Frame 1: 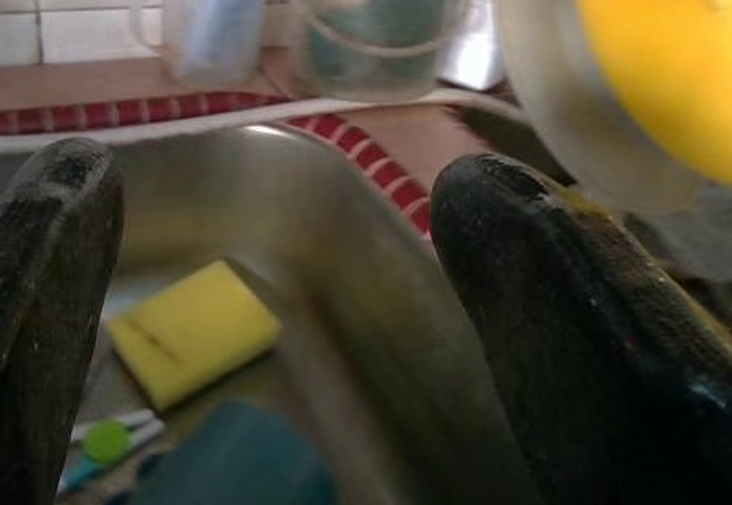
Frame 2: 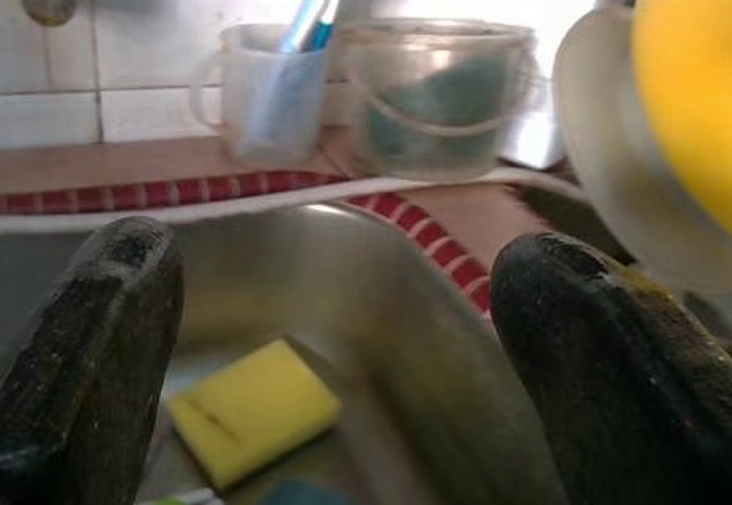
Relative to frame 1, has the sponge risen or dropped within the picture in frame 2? Dropped.
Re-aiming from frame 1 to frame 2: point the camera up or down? Up.
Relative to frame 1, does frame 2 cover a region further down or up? Up.
